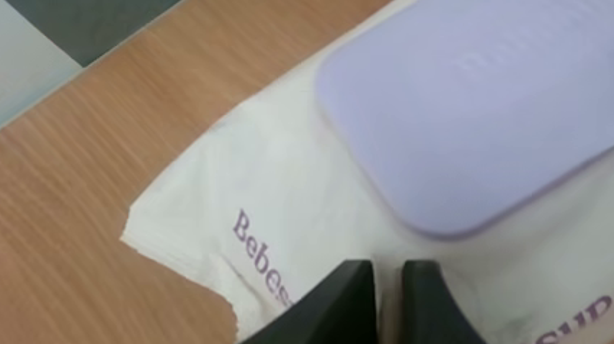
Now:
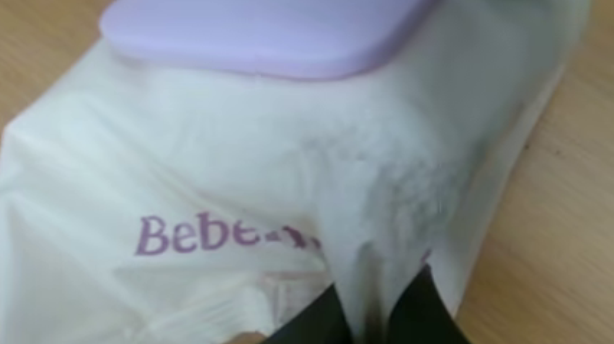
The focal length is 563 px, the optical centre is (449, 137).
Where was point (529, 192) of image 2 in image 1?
out of view
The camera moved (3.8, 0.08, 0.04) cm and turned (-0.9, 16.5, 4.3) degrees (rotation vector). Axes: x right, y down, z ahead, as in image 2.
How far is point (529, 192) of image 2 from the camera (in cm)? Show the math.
In image 1: out of view, so can't triangulate
Estimated depth ~ 21.6 cm
